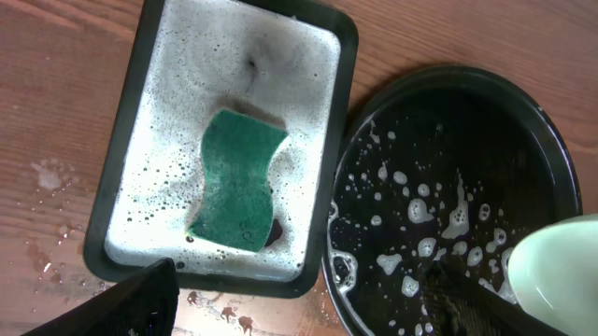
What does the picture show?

A wet wooden surface holds a dark-rimmed tray with a green sponge-like item in it, a round black dish with whitish splashes, and a pale green object at the right edge, with dark gripper fingers at the bottom.

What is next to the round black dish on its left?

A rectangular tray with a dark rim is next to it.

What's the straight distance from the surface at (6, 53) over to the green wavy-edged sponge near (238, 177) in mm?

215 millimeters

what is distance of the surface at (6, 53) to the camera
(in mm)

247 millimeters

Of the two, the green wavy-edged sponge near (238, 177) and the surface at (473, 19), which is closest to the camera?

the green wavy-edged sponge near (238, 177)

